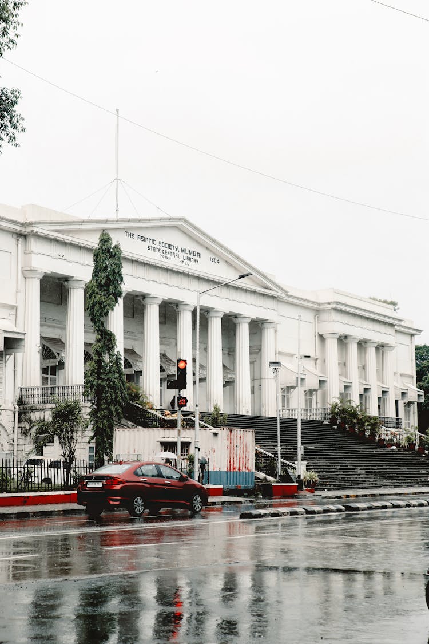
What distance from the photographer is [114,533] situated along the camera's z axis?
1706cm

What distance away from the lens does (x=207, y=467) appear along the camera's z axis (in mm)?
34500

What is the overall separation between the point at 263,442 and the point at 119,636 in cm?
3844

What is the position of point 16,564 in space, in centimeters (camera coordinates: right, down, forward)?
(-281, 344, 1209)

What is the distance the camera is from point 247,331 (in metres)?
56.5

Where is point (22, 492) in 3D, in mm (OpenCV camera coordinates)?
(-5937, 5257, 26203)

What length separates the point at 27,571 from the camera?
11391 millimetres

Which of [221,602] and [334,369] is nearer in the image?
[221,602]

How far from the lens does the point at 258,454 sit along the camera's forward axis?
134 feet

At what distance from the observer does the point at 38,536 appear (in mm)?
16328

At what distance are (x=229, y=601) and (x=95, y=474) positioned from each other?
13667 millimetres

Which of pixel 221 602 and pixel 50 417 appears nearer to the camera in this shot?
pixel 221 602

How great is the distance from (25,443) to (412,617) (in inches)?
1315

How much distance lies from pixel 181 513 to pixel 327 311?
1641 inches

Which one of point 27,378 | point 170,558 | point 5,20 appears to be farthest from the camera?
point 27,378

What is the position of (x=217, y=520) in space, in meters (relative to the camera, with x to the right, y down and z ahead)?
(0.07, 5.07, 21.70)

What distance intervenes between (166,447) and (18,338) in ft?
31.4

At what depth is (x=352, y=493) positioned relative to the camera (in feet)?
119

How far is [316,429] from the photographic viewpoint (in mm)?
53594

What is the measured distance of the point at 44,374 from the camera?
46938 mm

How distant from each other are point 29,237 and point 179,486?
21.6 meters

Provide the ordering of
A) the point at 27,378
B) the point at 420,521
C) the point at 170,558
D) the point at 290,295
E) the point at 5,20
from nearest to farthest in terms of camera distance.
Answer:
the point at 170,558
the point at 5,20
the point at 420,521
the point at 27,378
the point at 290,295

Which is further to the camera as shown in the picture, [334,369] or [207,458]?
[334,369]
